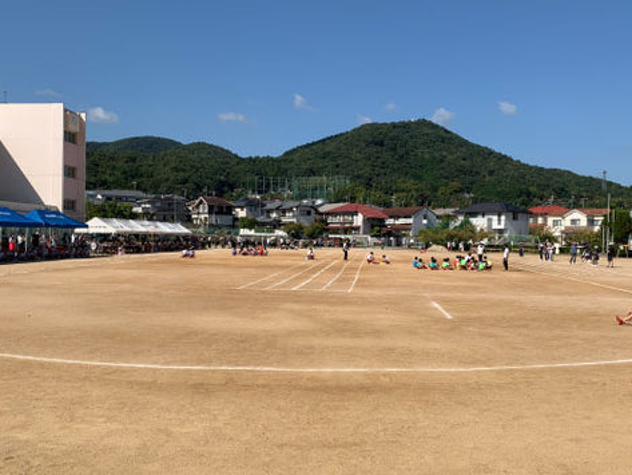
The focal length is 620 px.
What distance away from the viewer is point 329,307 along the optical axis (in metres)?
20.6

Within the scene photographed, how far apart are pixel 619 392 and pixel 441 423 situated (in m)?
3.58

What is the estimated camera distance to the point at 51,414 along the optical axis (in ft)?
25.1

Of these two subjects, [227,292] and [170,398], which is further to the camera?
[227,292]

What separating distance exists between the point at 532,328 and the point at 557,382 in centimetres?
653

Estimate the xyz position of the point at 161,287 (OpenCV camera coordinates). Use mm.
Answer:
(-6839, 2187, 27007)

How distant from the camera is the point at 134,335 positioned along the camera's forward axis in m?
14.0

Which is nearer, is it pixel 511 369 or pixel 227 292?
pixel 511 369

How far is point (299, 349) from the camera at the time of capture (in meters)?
12.7

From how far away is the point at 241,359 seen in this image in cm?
1151

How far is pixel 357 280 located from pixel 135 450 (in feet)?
91.1

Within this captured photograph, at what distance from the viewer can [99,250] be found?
66.9m

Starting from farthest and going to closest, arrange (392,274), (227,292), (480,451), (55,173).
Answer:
(55,173), (392,274), (227,292), (480,451)

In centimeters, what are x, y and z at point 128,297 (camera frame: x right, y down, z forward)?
(-678, 219, 2218)

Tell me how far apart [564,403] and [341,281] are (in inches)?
948

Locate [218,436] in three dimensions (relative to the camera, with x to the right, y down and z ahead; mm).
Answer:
(-1110, 2265, 6952)

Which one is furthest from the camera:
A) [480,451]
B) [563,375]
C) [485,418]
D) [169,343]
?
[169,343]

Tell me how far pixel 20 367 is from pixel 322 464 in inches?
260

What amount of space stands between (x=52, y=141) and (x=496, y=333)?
62.9 metres

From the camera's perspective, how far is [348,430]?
734cm

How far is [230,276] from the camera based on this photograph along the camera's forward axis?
3521cm

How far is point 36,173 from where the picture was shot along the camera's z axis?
6697 centimetres

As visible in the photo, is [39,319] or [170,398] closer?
[170,398]
